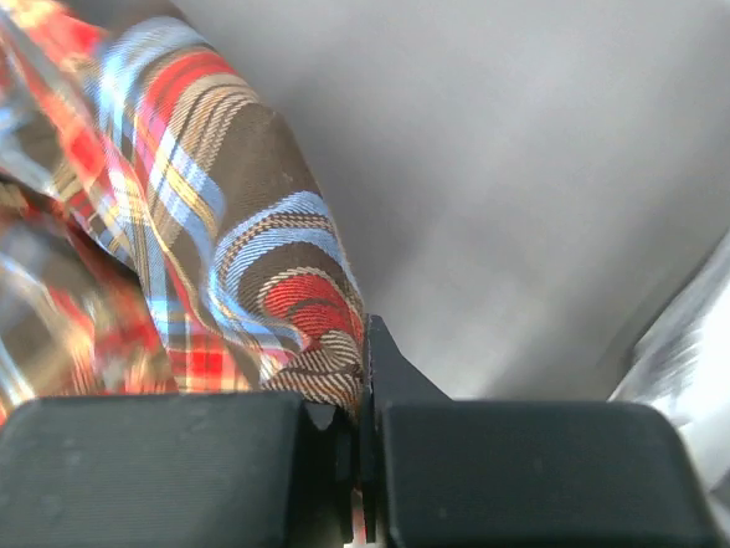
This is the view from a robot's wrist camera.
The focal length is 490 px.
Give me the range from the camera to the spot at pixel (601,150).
34.9 centimeters
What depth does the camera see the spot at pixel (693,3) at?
34.5 centimeters
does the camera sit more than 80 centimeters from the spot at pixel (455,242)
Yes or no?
no
